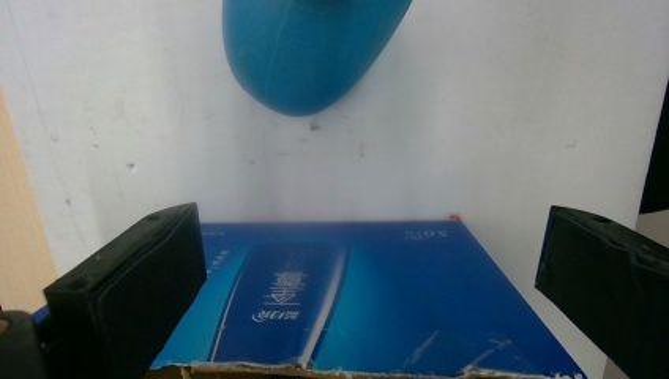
The estimated depth of the surface at (x=475, y=123) from the camera is 10.2 in.
The distance between the lens and the surface at (x=185, y=183) is 11.1 in.
From the viewpoint of this photo, the surface at (x=22, y=199) is 11.7 in away.
